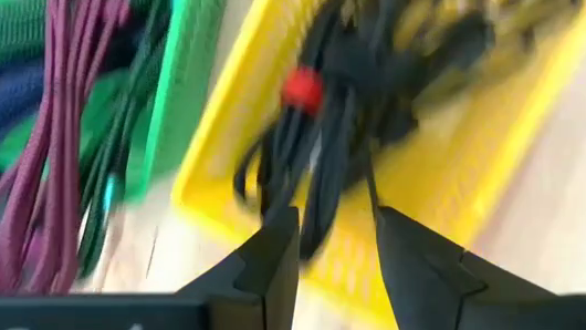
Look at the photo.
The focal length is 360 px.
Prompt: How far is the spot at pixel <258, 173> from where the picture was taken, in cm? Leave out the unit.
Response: 15.4

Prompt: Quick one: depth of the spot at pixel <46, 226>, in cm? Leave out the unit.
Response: 13.8

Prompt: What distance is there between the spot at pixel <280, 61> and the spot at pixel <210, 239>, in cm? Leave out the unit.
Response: 11.1

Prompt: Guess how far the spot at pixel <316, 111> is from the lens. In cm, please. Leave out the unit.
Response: 14.5

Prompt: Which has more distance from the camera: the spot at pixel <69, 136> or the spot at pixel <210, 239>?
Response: spot at pixel <210, 239>

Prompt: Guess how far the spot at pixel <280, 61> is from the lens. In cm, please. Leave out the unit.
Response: 16.7

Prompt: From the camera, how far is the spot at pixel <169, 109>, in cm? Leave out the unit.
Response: 15.6

